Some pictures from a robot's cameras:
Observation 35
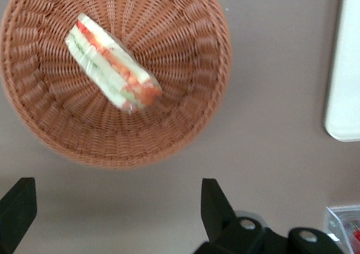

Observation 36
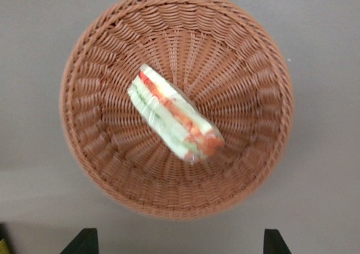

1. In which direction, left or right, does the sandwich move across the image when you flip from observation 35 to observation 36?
right
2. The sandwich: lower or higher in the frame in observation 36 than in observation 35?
lower
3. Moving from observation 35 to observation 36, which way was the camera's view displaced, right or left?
left
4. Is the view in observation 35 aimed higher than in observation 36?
no
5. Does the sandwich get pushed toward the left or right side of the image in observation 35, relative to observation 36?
left
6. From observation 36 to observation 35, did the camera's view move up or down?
down
